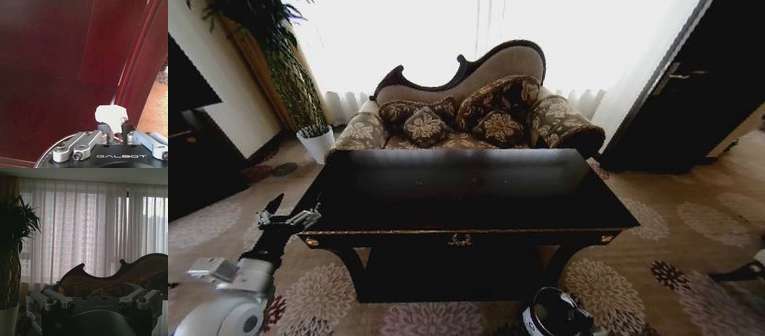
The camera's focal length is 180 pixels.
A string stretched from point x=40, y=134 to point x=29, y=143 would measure 4.3 cm.
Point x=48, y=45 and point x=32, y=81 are 16.8 cm apart.
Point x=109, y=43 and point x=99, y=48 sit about 4.5 cm from each other.
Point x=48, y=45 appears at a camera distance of 78.1 cm.
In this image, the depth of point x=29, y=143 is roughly 57.6 cm.
